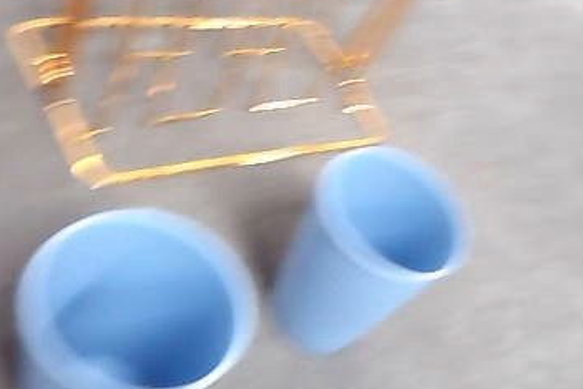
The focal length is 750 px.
Confirm or deny: the pale blue cup at (381,233) is wider than 14 cm.
a) No b) Yes
Answer: a
How much length does the pale blue cup at (381,233) have?
a) 12.2 cm b) 17.9 cm c) 26.2 cm d) 8.3 cm
Answer: a
Could you estimate how far the pale blue cup at (381,233) is from the camera?
a) 43.9 cm b) 20.1 cm
Answer: a
